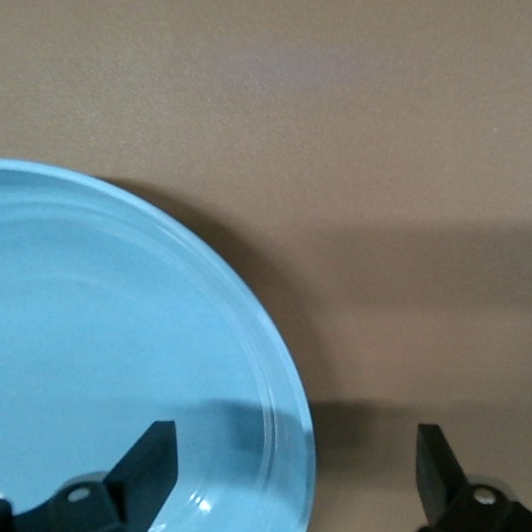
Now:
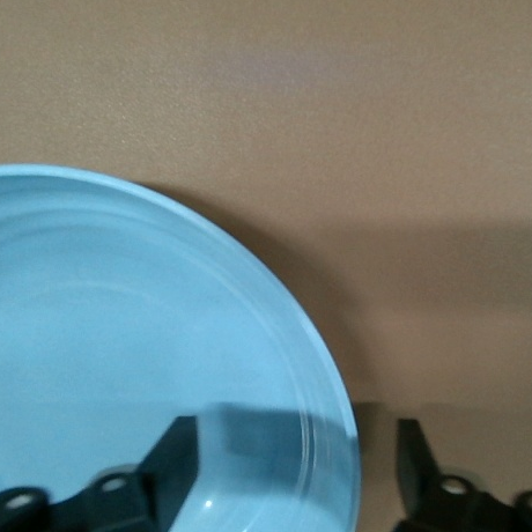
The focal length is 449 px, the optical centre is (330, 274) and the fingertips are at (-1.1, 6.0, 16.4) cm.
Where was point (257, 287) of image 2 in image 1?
[218, 281]
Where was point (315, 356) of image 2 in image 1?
[274, 353]
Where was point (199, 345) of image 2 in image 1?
[166, 337]
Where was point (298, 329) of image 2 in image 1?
[258, 324]
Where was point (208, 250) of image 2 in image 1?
[171, 244]
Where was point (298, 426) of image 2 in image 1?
[260, 418]
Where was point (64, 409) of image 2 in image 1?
[32, 401]
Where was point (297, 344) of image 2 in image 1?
[258, 340]
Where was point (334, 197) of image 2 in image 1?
[296, 195]
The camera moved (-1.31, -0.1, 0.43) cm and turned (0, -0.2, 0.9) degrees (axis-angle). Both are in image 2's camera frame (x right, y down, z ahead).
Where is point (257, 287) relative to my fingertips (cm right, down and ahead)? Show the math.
In image 1: (218, 281)
Lens distortion: small
With the camera's turn undone = (218, 281) rotated by (0, 0.2, -0.9) degrees = (220, 283)
Parallax in x = 220 - 257 = -37 px
Pixels from centre = 220 - 330 = -110 px
Depth = (focal length * move right - pixels from centre * move ahead) / parallax = (449 * (-1.31) - (-110) * 0.43) / (-37) = (-588.19 - (-47.3)) / (-37) = -540.89 / (-37) = 14.6 cm
Right of the camera = (x - centre x) * depth / focal length = (257 - 330) * 14.6 / 449 = -2.4 cm
Down from the camera = (y - centre y) * depth / focal length = (287 - 274) * 14.6 / 449 = 0.4 cm
Offset = (right, down, depth) - fingertips = (-2.4, 0.4, 14.6) - (-1.1, 6.0, 16.4) = (-1.3, -5.6, -1.8) cm
Is that point where the fingertips would close? no
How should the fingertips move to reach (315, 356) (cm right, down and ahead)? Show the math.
In image 1: (274, 353)
Lens distortion: small
With the camera's turn undone = (274, 353) rotated by (0, 0.2, -0.9) degrees = (277, 354)
Parallax in x = 277 - 315 = -38 px
Pixels from centre = 277 - 330 = -53 px
Depth = (focal length * move right - pixels from centre * move ahead) / parallax = (449 * (-1.31) - (-53) * 0.43) / (-38) = (-588.19 - (-22.79)) / (-38) = -565.4 / (-38) = 14.9 cm
Right of the camera = (x - centre x) * depth / focal length = (315 - 330) * 14.9 / 449 = -0.5 cm
Down from the camera = (y - centre y) * depth / focal length = (356 - 274) * 14.9 / 449 = 2.7 cm
Offset = (right, down, depth) - fingertips = (-0.5, 2.7, 14.9) - (-1.1, 6.0, 16.4) = (0.6, -3.3, -1.5) cm
Is that point where the fingertips would close? no
